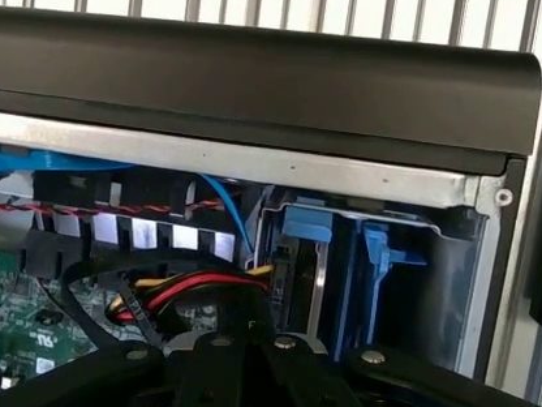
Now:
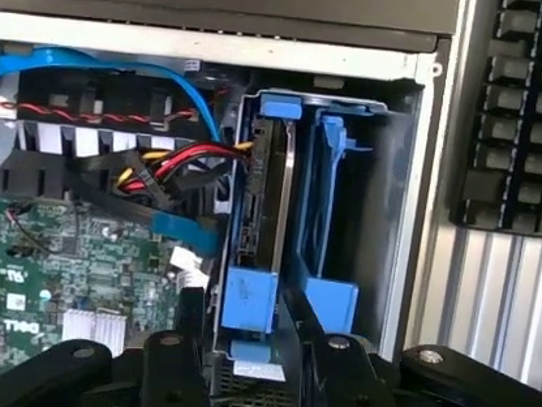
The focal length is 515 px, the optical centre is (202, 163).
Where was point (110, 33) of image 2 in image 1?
[114, 139]
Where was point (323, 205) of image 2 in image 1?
[364, 326]
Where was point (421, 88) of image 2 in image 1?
[484, 217]
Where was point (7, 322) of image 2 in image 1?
hidden
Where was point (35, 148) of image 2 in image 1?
[53, 229]
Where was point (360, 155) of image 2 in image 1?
[412, 265]
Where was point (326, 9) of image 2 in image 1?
[362, 119]
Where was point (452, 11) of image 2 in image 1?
[528, 124]
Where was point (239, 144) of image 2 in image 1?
[256, 267]
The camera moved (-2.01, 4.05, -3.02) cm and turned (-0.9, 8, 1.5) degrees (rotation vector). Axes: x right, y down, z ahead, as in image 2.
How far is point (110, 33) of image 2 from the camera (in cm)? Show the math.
Match in image 1: (114, 139)
Lens distortion: small
With the camera's turn undone = (114, 139) rotated by (0.9, -8, -1.5) degrees = (37, 133)
Disparity in y = 133 - 33 = 100 px
Pixels from centre = 133 - 163 = -30 px
Depth = (focal length * move down - pixels from centre * move ahead) / disparity = (515 * 4.05 - (-30) * (-3.02)) / 100 = (2085.75 - 90.6) / 100 = 1995.15 / 100 = 20.0 cm
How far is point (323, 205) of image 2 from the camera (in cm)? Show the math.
Match in image 1: (364, 326)
Lens distortion: small
With the camera's turn undone = (364, 326) rotated by (0.9, -8, -1.5) degrees = (291, 309)
Disparity in y = 309 - 205 = 104 px
Pixels from centre = 309 - 163 = 146 px
Depth = (focal length * move down - pixels from centre * move ahead) / disparity = (515 * 4.05 - 146 * (-3.02)) / 104 = (2085.75 - (-440.92)) / 104 = 2526.67 / 104 = 24.3 cm
